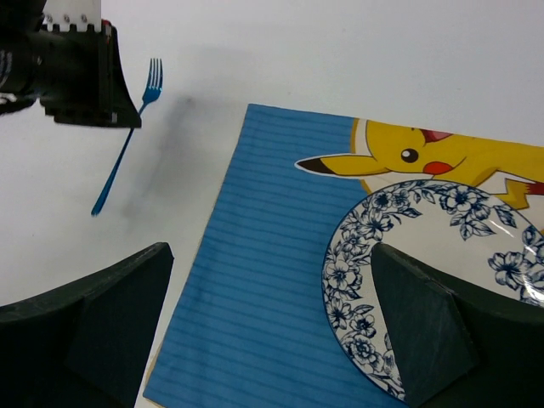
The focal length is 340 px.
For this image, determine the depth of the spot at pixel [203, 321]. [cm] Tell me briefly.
Looks like 35 centimeters.
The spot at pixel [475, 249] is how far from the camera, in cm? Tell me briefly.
About 33 centimeters.
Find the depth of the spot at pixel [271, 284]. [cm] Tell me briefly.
Roughly 35 centimeters.
